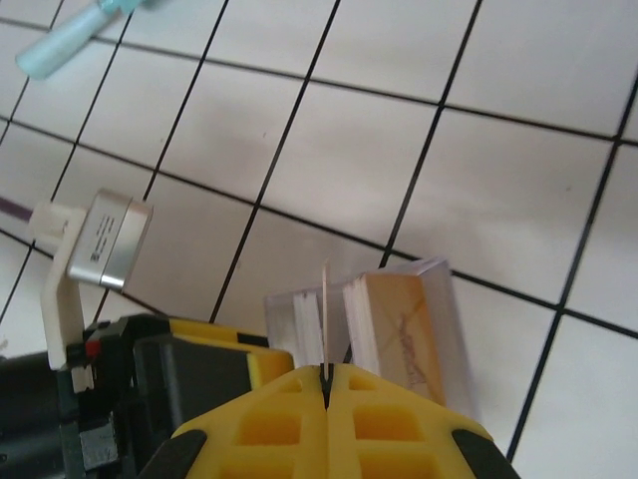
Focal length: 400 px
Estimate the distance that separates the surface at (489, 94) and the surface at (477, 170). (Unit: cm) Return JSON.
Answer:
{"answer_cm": 5.0}
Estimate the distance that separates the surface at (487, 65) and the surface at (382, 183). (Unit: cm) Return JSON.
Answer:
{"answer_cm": 9.9}
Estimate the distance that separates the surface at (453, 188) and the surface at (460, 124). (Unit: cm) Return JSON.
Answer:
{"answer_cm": 4.2}
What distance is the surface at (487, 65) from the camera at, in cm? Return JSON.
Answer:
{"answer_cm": 24.8}
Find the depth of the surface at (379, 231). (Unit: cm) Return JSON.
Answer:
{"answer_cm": 25.1}
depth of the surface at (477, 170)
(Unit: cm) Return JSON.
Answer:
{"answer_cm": 23.9}
